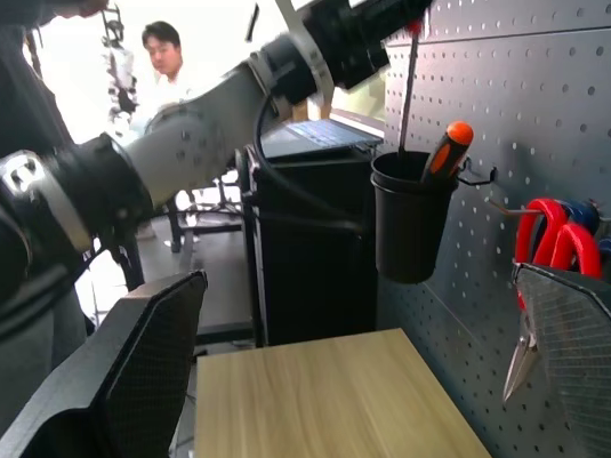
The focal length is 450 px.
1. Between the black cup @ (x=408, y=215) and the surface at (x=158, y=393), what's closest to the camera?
the surface at (x=158, y=393)
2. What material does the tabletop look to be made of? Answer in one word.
Wood
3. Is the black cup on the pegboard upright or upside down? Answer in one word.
Upright
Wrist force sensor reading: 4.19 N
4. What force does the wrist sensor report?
4.19 N
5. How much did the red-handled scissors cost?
The photo can't show what they cost.
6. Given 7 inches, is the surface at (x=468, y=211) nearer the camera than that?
no
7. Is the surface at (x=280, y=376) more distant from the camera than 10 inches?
yes
